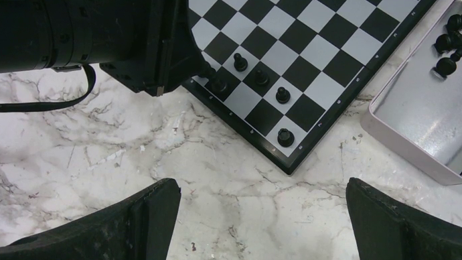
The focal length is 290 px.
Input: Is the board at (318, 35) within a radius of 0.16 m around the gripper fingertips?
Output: No.
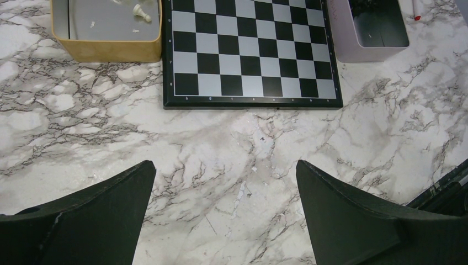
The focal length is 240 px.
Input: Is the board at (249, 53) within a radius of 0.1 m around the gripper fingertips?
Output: No.
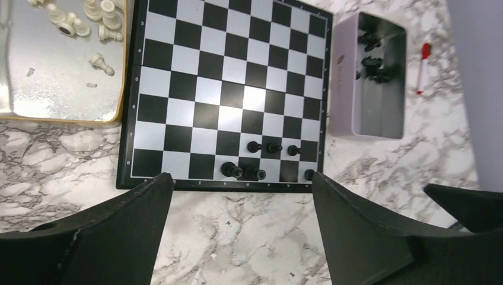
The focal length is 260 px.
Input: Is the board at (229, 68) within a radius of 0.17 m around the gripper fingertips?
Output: No.
